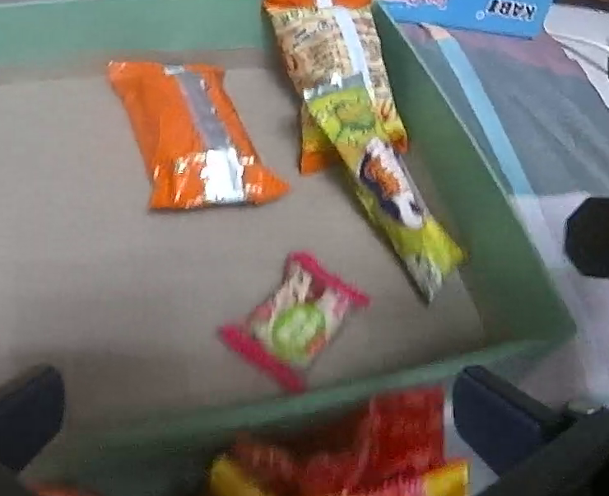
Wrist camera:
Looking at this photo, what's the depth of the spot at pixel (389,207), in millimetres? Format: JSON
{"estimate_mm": 290}
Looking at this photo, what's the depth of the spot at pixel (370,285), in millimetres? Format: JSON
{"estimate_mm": 296}
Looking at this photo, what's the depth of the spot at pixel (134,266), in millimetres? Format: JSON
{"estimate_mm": 271}
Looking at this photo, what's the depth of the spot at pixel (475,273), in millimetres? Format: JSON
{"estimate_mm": 301}
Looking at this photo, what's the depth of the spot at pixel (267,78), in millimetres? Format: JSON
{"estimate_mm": 366}
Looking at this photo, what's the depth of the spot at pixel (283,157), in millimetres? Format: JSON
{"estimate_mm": 332}
